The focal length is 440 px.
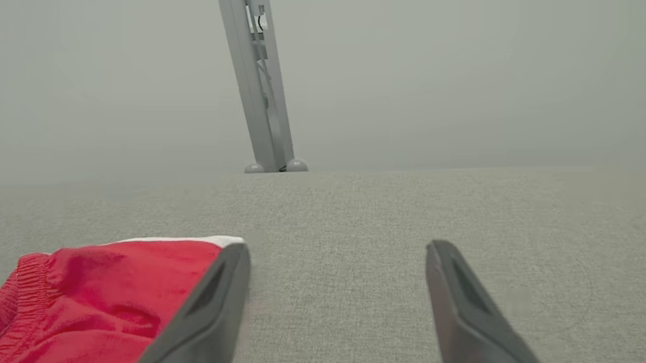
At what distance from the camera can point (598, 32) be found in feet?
2.051

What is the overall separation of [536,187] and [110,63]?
0.692 meters

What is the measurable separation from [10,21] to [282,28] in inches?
18.22

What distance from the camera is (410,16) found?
2.164 feet

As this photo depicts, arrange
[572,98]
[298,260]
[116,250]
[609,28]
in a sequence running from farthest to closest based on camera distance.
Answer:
[572,98]
[609,28]
[298,260]
[116,250]

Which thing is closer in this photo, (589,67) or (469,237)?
(469,237)

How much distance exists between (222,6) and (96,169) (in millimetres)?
427

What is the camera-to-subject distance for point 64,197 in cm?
50.0

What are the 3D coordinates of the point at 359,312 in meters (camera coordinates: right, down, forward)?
(0.024, 0.088, 0.286)

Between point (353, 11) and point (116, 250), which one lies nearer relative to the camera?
point (116, 250)

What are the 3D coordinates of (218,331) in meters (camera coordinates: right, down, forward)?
(-0.019, 0.028, 0.079)

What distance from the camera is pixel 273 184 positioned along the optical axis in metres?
0.472

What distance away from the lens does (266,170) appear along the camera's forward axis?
2.737ft

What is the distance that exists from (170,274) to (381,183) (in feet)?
0.824

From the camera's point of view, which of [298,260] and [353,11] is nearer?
[298,260]

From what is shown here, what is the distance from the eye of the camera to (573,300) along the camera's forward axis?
27.8 cm

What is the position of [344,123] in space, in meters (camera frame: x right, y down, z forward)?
(0.036, -0.099, 0.764)

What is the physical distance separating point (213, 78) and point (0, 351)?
571mm

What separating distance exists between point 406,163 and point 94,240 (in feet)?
1.730

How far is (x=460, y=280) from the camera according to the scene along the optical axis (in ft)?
0.294

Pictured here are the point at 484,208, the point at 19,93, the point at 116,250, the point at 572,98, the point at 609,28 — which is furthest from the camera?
the point at 19,93

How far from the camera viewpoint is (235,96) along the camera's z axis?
2.497 feet

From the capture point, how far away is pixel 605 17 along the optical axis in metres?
0.615
